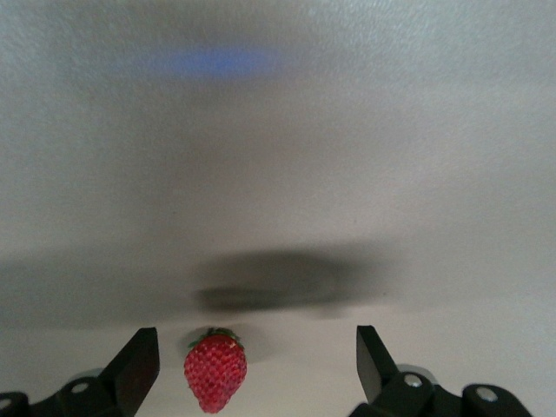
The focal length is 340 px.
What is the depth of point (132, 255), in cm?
15.1
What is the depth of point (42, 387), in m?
0.192
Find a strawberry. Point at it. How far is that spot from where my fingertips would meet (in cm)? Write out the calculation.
Where the fingertips would meet: at (258, 332), depth ≈ 16.4 cm
Strawberry: at (215, 365), depth ≈ 15.8 cm
Ahead = object depth − fingertip depth = 15.8 − 16.4 = -0.6 cm
Right of the fingertips ≈ -2.0 cm
Down from the fingertips ≈ 1.4 cm
Straight-line distance = √(ahead² + right² + down²) = √((-0.6)² + (-2.0)² + 1.4²) = 2.5 cm
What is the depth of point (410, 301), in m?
0.170
